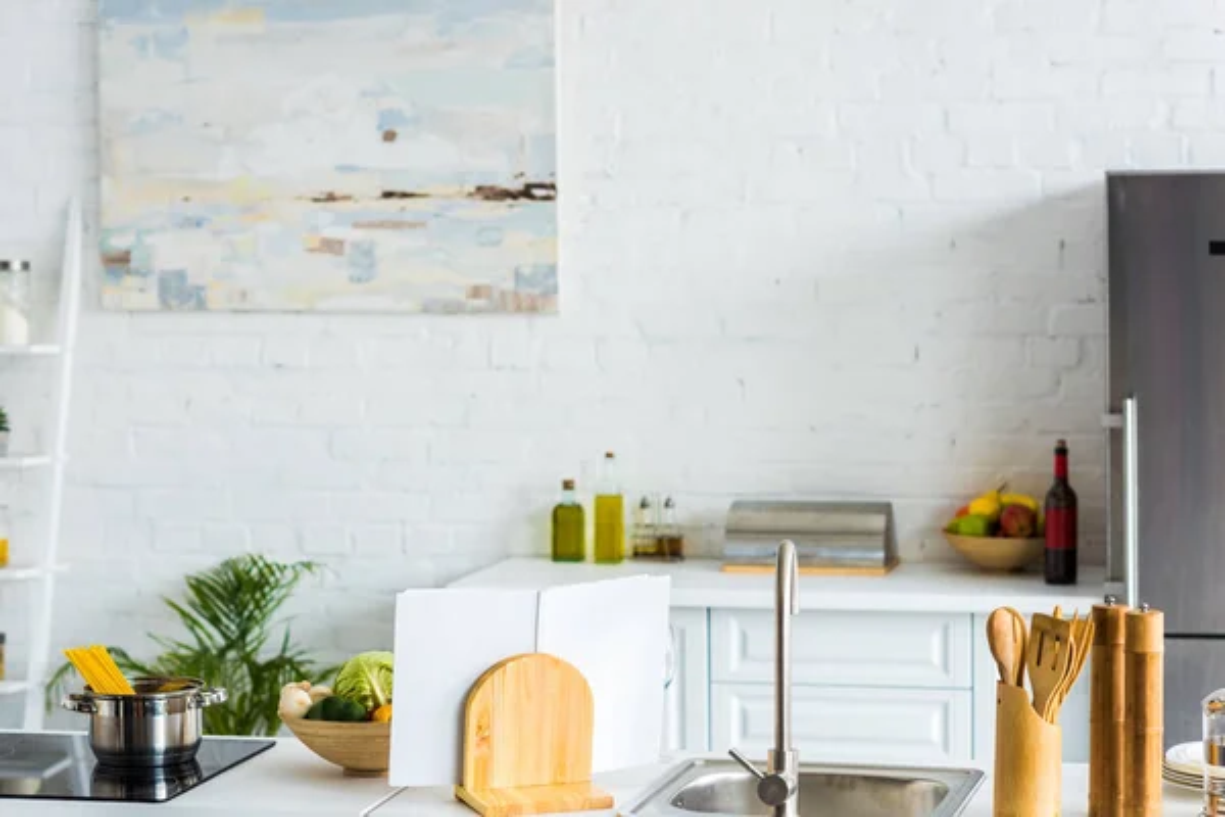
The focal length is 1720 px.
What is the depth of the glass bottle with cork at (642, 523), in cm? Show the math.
Edge pixels: (644, 495), (644, 558)
True size ≈ 16.6 cm
Apparent size = 558 − 495 = 63 px
Distance = focal length × true size ÷ apparent size = 1720 × 16.6 ÷ 63 = 453.2 cm
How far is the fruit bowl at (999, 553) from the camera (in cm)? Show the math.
Edge pixels: (944, 536), (1043, 541)
True size ≈ 24.2 cm
Apparent size = √((1043 − 944)² + (541 − 536)²) = 99 px
Distance = focal length × true size ÷ apparent size = 1720 × 24.2 ÷ 99 = 420.4 cm
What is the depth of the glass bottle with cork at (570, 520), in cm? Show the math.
Edge pixels: (568, 478), (568, 562)
True size ≈ 21.7 cm
Apparent size = 562 − 478 = 84 px
Distance = focal length × true size ÷ apparent size = 1720 × 21.7 ÷ 84 = 444.3 cm
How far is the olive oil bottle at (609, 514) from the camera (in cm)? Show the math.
Edge pixels: (609, 450), (609, 563)
True size ≈ 29.3 cm
Apparent size = 563 − 450 = 113 px
Distance = focal length × true size ÷ apparent size = 1720 × 29.3 ÷ 113 = 446.0 cm
